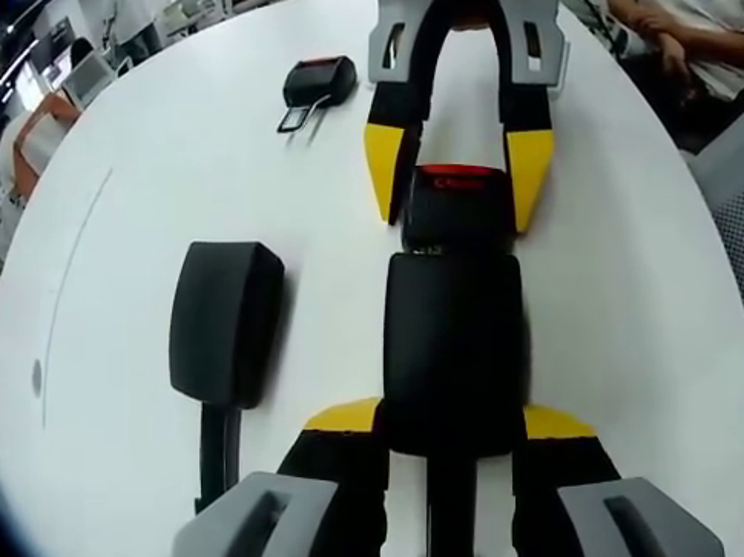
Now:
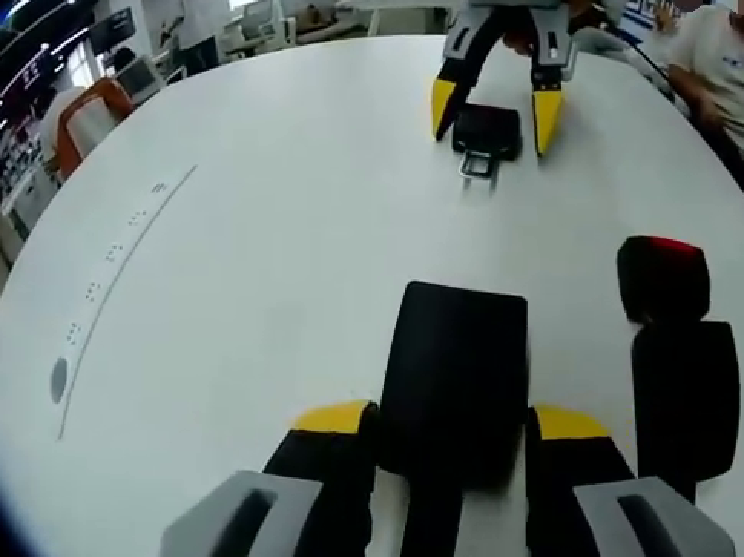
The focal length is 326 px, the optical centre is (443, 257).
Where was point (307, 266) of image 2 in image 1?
[173, 226]
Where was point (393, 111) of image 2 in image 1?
[265, 73]
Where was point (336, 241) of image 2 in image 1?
[193, 202]
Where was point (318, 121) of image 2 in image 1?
[205, 98]
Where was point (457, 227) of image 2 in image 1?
[279, 170]
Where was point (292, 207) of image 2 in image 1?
[171, 181]
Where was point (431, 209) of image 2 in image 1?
[264, 158]
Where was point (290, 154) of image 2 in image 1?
[178, 133]
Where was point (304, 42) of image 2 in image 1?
[241, 10]
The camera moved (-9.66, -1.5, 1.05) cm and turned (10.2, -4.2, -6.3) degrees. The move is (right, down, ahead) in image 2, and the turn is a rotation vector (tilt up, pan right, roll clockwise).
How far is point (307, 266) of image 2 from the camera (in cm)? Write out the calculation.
Same point in image 1: (173, 226)
Lens distortion: too large to triangulate
Depth by eye ≈ 17.5 cm
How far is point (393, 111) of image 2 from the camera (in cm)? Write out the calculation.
Same point in image 1: (265, 73)
Lens distortion: too large to triangulate
Depth by eye ≈ 29.7 cm
